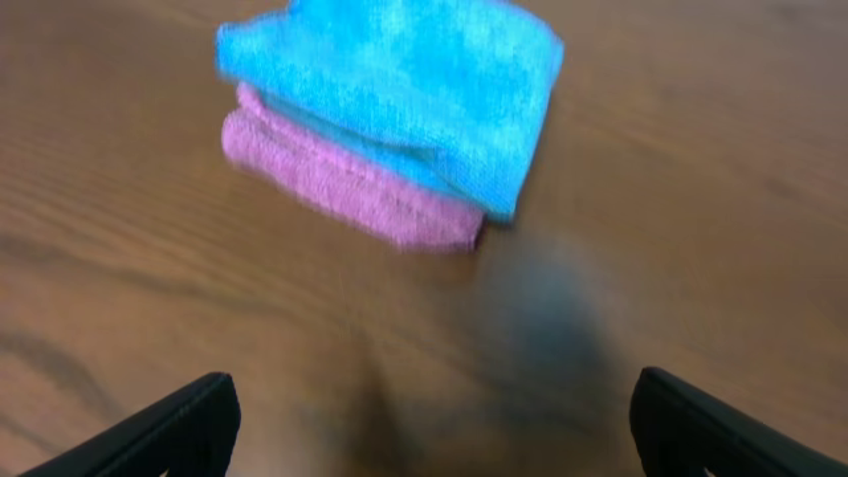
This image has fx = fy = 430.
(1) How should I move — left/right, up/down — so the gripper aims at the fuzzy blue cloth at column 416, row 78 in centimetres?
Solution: left 0.5 cm; up 5.0 cm
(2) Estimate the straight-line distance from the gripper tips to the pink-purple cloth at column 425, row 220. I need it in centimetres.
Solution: 12.7 cm
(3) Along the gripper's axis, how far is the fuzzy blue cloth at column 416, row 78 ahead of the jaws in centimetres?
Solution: 16.0 cm
